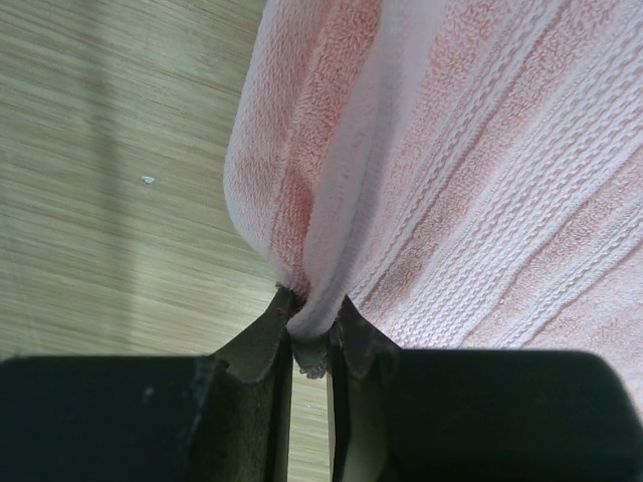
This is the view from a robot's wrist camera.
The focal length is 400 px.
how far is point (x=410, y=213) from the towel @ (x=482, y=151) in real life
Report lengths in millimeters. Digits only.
29
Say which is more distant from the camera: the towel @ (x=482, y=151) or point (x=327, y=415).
point (x=327, y=415)
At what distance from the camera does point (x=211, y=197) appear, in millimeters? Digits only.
129
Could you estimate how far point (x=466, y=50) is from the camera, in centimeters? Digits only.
9.9
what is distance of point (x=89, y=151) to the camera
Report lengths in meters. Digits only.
0.121
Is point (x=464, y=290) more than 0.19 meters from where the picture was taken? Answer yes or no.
no
